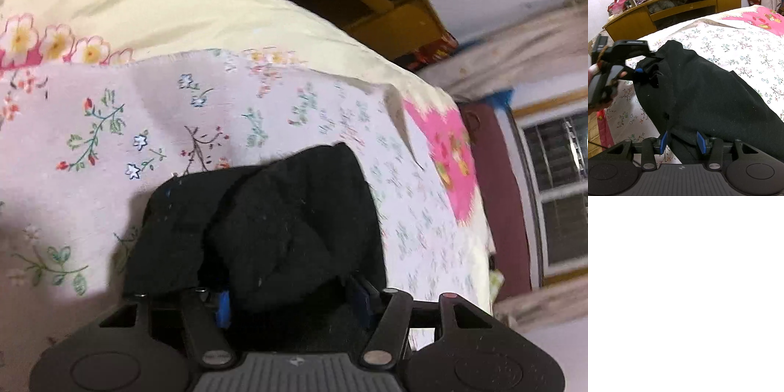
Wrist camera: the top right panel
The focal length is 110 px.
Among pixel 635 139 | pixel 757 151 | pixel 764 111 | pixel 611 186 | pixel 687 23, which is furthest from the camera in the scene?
pixel 687 23

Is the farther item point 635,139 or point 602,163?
point 635,139

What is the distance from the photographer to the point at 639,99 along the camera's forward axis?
268 mm

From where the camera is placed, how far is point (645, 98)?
262 millimetres

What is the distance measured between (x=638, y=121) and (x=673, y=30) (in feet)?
1.357

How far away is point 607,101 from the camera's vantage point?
181 mm

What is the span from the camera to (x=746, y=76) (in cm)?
25.9

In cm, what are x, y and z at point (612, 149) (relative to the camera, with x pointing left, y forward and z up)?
(5.5, 6.4, -3.7)

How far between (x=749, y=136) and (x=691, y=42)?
1.171ft

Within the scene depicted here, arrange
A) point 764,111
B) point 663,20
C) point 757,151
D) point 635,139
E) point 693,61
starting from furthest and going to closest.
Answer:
1. point 663,20
2. point 693,61
3. point 635,139
4. point 764,111
5. point 757,151

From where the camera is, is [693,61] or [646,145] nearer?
[646,145]

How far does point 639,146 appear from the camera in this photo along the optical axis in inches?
3.14

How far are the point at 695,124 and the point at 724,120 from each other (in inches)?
1.96

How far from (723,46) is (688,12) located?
27.83 inches

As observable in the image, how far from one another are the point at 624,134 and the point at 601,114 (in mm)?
109

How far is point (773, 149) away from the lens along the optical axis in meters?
0.129

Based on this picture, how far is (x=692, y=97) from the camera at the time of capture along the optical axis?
22.0 cm

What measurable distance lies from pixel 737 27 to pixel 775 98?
38.4cm

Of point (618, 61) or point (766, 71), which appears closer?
point (618, 61)

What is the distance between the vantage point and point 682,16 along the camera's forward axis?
0.775 metres

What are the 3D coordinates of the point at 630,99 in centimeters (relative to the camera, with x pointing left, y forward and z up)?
(15.3, 28.2, -0.1)

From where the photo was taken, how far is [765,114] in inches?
6.91

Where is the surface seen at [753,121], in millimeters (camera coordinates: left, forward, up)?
(-123, 178, -40)
